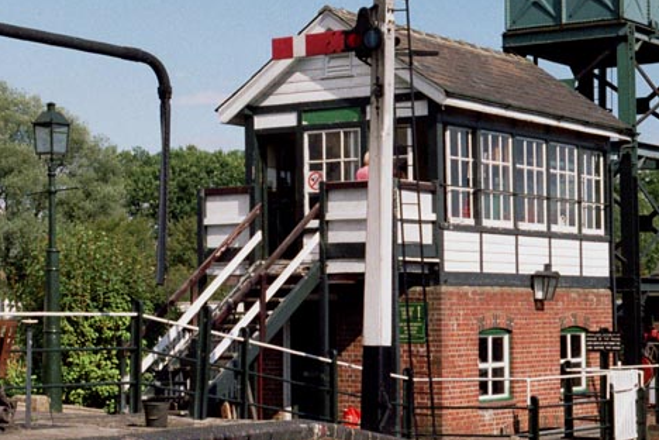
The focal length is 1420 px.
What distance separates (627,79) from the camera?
89.0ft

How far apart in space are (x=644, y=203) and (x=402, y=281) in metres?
50.5

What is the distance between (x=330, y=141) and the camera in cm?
2264

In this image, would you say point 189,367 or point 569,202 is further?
point 569,202

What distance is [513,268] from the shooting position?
75.5 ft

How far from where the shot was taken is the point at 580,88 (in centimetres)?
2876

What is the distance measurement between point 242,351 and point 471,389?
758 centimetres

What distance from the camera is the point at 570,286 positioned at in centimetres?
2460

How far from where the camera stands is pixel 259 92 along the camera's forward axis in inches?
908

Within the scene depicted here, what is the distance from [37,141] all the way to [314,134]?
6648mm

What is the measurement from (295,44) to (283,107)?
504 cm

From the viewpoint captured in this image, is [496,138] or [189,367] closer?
[189,367]

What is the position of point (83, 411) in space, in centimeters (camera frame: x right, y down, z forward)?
(-297, 230, 1712)

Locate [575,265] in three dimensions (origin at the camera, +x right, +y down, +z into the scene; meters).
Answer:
(4.31, 0.80, 24.79)

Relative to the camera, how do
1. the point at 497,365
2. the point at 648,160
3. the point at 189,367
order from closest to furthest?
the point at 189,367 < the point at 497,365 < the point at 648,160

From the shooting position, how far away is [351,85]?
2241cm

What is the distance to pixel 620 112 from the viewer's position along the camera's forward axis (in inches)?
1079

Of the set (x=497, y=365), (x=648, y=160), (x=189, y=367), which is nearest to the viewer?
(x=189, y=367)

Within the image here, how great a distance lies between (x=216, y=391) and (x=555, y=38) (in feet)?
40.6

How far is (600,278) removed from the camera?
25.4m

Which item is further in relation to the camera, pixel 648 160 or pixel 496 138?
pixel 648 160

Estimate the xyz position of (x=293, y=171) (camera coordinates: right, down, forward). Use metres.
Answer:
(-0.60, -0.82, 23.79)

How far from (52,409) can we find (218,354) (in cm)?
363
